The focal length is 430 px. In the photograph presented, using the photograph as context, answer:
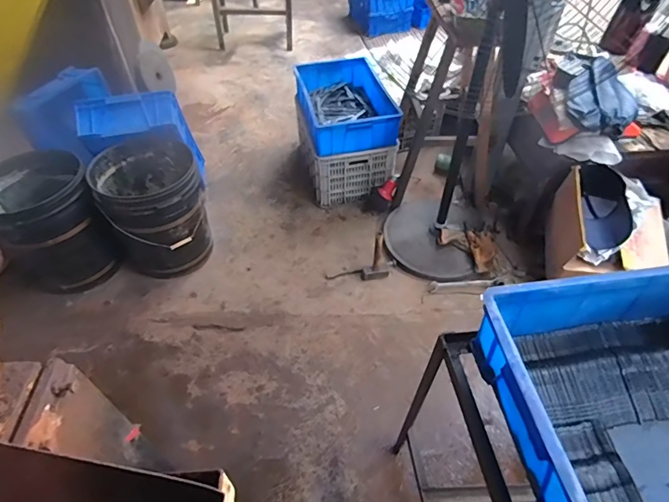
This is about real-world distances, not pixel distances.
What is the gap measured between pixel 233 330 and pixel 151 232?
1.482 ft

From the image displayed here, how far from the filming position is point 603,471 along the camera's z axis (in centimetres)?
58.2

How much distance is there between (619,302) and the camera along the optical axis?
27.02 inches

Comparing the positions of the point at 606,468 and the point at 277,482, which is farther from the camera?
the point at 277,482

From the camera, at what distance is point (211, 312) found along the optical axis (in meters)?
1.600

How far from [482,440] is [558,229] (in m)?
1.161

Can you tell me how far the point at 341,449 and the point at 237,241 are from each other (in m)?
0.989

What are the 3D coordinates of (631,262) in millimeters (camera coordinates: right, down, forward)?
(992, 40, 1424)

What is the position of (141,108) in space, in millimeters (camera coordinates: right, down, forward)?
(-720, -532, 1593)

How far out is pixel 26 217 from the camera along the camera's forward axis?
1.358 meters

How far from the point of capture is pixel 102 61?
205.5 cm

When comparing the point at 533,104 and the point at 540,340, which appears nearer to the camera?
the point at 540,340

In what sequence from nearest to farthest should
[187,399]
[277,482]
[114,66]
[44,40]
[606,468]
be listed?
[606,468], [277,482], [187,399], [44,40], [114,66]

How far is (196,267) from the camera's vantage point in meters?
1.764

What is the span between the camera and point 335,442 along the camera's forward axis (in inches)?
50.23

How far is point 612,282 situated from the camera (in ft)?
2.110

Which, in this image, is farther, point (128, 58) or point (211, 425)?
point (128, 58)

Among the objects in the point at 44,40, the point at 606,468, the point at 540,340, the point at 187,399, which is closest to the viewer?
the point at 606,468

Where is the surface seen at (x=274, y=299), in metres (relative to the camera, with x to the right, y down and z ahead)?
(-0.228, 0.186, 1.622)

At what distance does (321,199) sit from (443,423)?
1.085 metres

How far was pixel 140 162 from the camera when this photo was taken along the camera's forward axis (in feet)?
5.544

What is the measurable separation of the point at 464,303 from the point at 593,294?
957mm

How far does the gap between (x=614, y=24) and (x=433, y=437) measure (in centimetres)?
200.4
